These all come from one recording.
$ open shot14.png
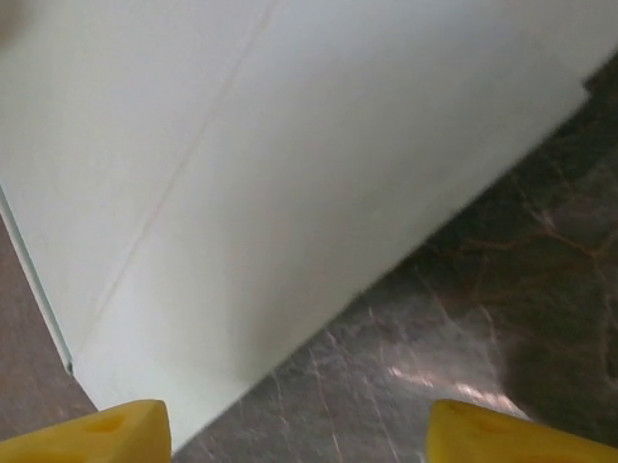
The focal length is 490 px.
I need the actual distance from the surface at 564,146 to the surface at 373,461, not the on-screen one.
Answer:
0.088 m
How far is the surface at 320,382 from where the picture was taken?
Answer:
0.136 m
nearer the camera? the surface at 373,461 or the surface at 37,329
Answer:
the surface at 373,461
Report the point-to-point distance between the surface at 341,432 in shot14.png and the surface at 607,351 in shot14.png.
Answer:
0.071 m
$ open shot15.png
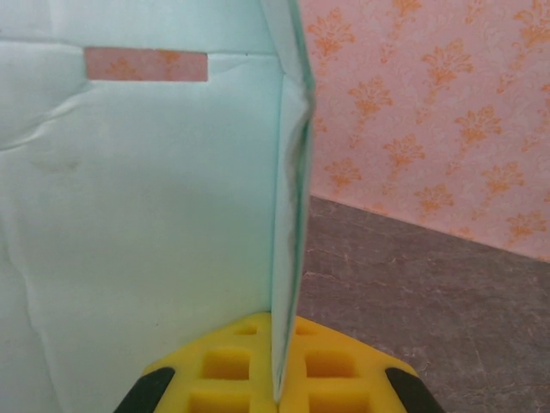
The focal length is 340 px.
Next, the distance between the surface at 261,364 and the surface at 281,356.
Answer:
0.004 m
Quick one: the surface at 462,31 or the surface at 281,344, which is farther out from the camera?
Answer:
the surface at 462,31
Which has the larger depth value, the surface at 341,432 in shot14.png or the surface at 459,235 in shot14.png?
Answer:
the surface at 341,432 in shot14.png
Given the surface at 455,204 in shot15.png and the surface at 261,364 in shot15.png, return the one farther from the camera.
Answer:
the surface at 455,204 in shot15.png
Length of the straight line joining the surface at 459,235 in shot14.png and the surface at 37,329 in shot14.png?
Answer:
0.278 m
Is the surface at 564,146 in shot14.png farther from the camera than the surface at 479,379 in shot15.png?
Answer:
no
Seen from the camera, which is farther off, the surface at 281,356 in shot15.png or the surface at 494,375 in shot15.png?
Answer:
the surface at 494,375 in shot15.png
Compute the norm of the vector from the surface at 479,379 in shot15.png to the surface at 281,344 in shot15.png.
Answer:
0.372 m
